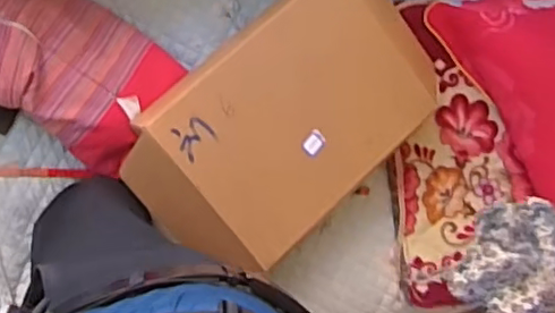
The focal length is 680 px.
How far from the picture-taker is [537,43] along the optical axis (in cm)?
105.6

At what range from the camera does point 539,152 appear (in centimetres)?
111.5

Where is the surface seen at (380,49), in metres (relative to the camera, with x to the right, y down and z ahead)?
(0.144, -0.152, 0.973)

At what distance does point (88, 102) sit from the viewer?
918mm

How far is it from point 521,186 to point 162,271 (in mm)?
770

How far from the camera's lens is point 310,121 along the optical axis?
3.113 feet

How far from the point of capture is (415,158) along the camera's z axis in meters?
1.109

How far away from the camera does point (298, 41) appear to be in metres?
0.924

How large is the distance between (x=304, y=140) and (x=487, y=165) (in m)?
0.360

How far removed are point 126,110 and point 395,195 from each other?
44.9cm

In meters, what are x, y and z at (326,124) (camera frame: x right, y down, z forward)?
(0.068, -0.045, 0.956)

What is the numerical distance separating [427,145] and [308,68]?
287 millimetres

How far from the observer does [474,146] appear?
1.136 meters

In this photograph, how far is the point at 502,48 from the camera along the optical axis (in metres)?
1.074

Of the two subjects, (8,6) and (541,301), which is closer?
(541,301)

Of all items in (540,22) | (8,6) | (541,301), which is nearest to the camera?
(541,301)

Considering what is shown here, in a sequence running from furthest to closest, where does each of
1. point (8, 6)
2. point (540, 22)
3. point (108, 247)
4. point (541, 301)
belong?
1. point (540, 22)
2. point (8, 6)
3. point (108, 247)
4. point (541, 301)

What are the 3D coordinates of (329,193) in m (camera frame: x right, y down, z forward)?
(0.071, 0.051, 0.969)

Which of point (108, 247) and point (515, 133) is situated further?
point (515, 133)

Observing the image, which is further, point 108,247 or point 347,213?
point 347,213

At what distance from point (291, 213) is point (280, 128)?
0.392 ft

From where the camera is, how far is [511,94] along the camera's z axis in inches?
43.35

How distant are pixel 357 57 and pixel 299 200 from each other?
215 millimetres
